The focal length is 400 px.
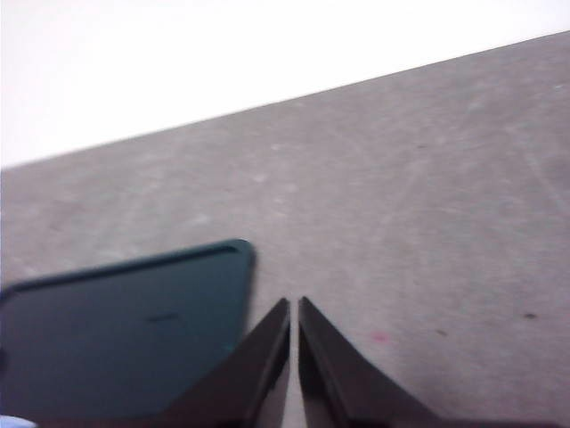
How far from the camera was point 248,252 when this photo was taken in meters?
0.35

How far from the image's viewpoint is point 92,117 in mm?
730

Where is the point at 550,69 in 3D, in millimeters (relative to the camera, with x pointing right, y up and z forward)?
(346, 192, 542)

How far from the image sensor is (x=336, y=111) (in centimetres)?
60.9

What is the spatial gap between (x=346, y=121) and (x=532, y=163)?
10.02 inches

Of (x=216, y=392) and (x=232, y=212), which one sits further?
(x=232, y=212)

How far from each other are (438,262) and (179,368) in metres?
0.20

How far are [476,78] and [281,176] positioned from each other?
0.33m

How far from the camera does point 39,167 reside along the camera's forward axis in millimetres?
730

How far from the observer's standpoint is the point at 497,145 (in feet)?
1.37

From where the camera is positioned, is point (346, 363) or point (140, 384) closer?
point (346, 363)

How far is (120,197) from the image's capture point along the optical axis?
1.755ft

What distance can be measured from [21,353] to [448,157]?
0.42 m

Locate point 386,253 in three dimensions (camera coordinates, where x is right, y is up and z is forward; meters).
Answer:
(0.075, -0.032, 0.320)

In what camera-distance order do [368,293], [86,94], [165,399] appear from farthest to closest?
1. [86,94]
2. [368,293]
3. [165,399]

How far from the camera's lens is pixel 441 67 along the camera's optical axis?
2.163 ft

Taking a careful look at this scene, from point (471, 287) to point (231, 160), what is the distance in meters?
0.37

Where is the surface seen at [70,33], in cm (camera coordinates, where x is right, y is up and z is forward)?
(-35.9, 29.1, 65.5)

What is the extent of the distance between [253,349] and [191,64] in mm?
677

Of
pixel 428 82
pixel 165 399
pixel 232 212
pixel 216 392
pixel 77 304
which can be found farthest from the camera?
pixel 428 82

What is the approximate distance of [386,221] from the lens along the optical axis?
355 millimetres

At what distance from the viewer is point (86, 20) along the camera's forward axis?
25.40 inches

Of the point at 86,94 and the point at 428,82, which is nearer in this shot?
the point at 428,82
